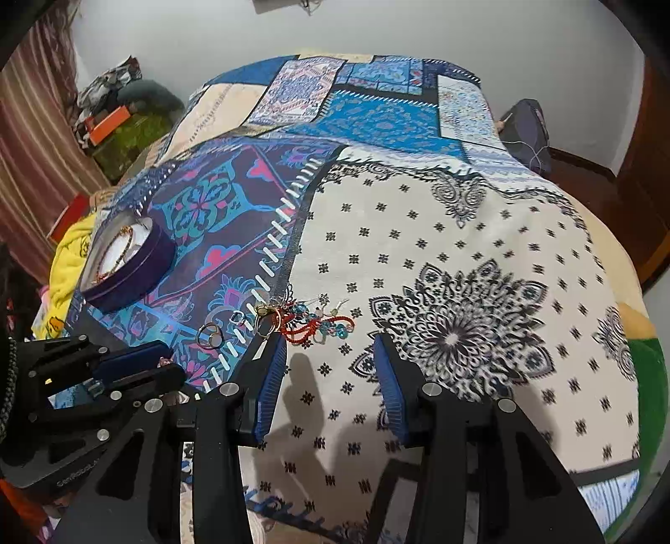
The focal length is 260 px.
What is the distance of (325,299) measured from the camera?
0.530ft

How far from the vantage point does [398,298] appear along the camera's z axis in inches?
5.91

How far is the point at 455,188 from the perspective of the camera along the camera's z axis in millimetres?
173

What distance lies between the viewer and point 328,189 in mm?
183

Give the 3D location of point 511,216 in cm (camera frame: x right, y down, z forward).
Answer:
(12.1, -4.0, 13.5)

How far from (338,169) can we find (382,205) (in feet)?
0.183

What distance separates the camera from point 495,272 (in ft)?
0.401

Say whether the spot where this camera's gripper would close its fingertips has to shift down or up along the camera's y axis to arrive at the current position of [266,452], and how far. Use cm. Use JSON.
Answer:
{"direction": "down", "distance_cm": 5.8}

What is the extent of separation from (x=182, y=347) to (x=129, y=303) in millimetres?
76

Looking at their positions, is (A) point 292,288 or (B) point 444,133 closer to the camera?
(A) point 292,288

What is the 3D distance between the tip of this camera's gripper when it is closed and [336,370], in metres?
0.018

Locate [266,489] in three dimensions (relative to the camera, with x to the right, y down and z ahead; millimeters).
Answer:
(-32, 113, 100)

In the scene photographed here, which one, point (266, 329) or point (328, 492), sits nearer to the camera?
point (328, 492)

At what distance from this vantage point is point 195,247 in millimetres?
191

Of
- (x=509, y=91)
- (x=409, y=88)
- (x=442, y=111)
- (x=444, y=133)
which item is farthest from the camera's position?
(x=509, y=91)

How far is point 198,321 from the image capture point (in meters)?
0.164

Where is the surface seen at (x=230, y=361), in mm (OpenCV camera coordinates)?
(-57, 50, 141)

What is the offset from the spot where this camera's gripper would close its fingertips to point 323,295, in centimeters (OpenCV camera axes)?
(-0.3, -2.5, 3.3)

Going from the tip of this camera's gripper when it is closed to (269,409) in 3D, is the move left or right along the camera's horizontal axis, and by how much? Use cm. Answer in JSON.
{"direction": "left", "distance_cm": 2.1}

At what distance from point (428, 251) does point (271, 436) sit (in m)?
0.146

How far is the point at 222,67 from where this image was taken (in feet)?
3.380

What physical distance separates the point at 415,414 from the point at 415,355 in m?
0.057

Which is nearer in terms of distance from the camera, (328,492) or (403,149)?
(328,492)

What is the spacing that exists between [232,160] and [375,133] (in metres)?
0.233

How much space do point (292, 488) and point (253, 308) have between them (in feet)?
0.376

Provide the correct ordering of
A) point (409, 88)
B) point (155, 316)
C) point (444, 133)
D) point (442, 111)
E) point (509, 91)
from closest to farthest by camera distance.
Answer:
point (155, 316) → point (444, 133) → point (442, 111) → point (409, 88) → point (509, 91)

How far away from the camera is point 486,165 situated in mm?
253
